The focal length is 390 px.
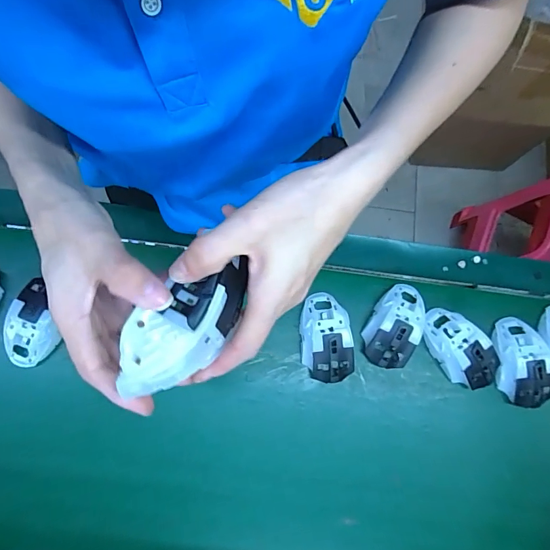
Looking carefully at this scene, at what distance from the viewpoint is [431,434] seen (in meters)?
0.531

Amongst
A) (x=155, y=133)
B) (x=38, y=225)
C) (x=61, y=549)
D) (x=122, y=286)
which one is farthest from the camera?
(x=61, y=549)

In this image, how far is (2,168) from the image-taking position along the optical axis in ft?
4.272

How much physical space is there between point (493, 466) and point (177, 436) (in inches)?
16.09

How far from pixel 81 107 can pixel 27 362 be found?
1.277 feet

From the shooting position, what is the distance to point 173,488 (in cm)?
49.3

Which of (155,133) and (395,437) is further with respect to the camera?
(395,437)

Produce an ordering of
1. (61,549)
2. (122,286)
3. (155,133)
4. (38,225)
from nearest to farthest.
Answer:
1. (122,286)
2. (38,225)
3. (155,133)
4. (61,549)

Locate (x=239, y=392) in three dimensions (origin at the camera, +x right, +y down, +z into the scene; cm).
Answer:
(-4.8, 15.7, 52.3)

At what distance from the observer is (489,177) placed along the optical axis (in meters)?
1.565

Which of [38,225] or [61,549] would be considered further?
[61,549]

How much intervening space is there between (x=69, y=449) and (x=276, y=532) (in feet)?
0.918

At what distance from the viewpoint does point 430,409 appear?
0.539 metres

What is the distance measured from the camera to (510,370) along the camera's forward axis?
53.2 centimetres

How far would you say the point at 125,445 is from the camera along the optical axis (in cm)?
48.9

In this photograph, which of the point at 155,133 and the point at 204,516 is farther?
the point at 204,516

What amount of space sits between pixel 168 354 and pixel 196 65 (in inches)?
6.26

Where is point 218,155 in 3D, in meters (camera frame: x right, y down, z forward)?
(-0.041, -0.087, 0.285)

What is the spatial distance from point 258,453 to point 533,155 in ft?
5.278

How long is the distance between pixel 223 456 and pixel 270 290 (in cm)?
37.7

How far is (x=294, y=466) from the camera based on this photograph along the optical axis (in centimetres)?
51.2

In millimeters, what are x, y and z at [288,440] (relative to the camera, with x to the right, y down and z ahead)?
(17, 216, 517)

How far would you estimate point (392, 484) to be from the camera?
510 mm
